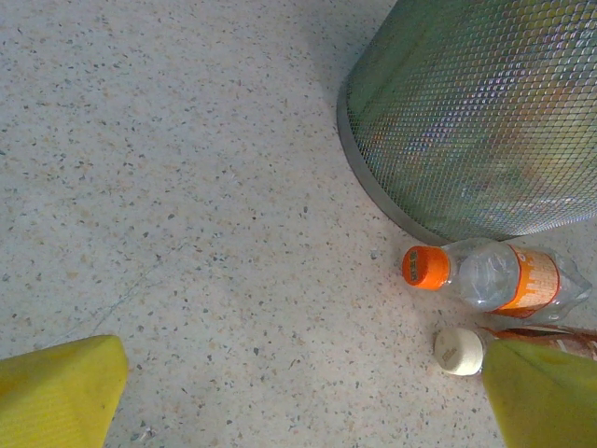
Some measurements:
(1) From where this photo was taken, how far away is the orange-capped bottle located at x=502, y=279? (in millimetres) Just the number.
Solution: 253
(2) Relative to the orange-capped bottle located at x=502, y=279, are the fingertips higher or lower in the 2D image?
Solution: lower
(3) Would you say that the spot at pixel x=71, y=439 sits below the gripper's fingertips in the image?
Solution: yes
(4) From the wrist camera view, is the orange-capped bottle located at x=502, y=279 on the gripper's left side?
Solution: no
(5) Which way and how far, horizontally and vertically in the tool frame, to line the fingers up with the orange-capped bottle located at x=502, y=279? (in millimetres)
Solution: right: 139 / down: 77
